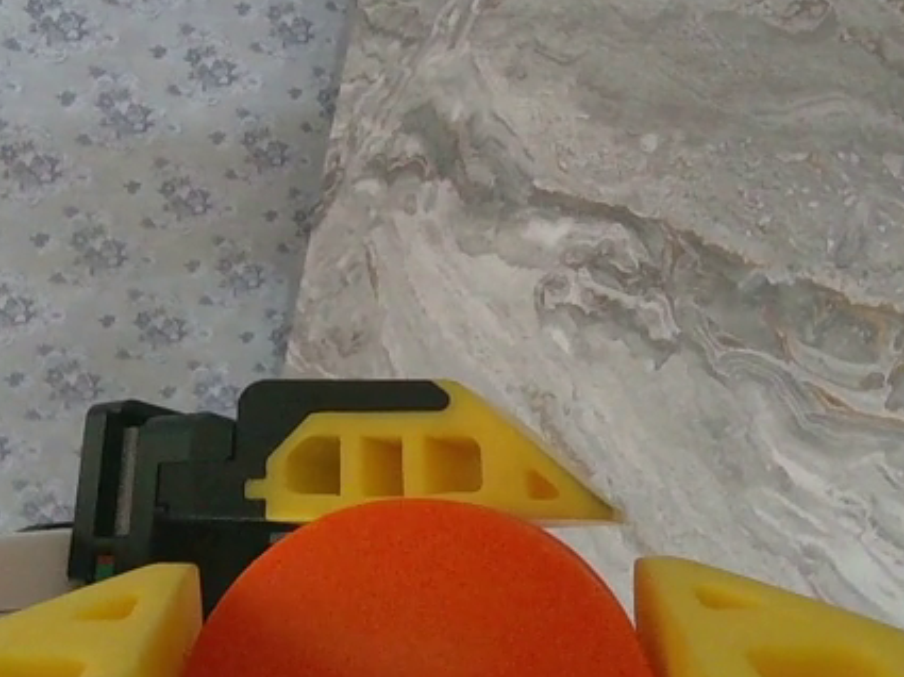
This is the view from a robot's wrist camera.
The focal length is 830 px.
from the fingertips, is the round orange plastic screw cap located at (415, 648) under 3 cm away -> Yes.
